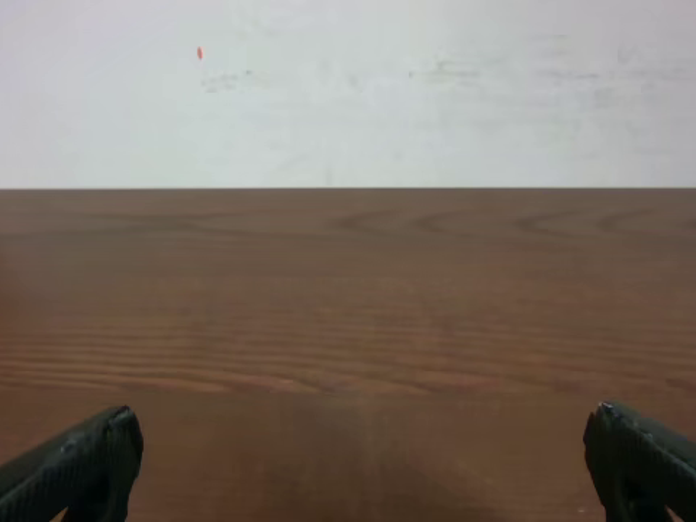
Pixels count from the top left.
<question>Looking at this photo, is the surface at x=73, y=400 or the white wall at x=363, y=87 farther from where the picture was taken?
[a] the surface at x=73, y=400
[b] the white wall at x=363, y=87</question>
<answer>b</answer>
